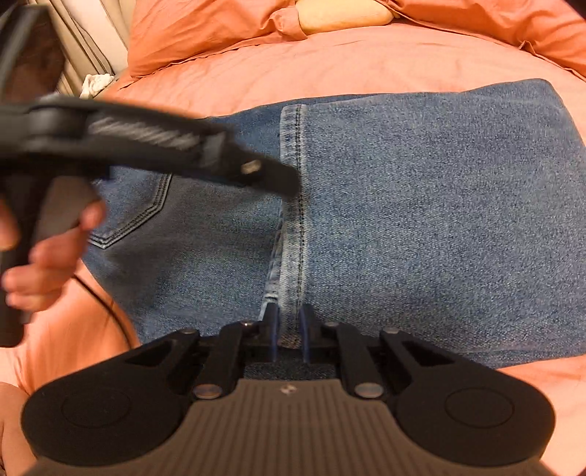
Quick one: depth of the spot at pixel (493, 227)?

13.0 centimetres

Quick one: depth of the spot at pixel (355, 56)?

34.3 centimetres

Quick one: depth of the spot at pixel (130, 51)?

60.9 centimetres

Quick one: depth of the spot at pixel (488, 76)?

24.8 centimetres

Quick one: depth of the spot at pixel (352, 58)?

34.0 centimetres

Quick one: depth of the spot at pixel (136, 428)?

4.0 centimetres

